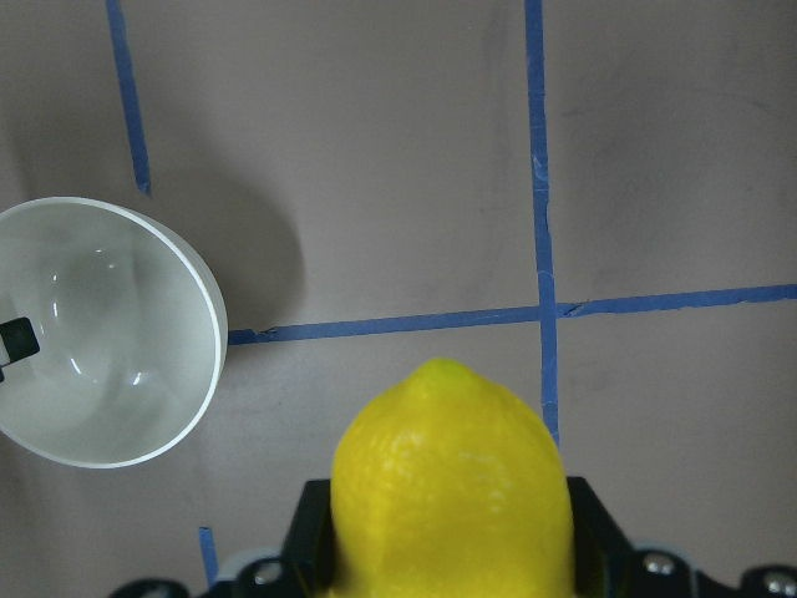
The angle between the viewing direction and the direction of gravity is 13 deg.
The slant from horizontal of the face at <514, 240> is 0 deg.
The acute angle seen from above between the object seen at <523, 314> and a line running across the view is 5 deg.
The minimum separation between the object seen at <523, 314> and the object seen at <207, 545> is 0.140m.
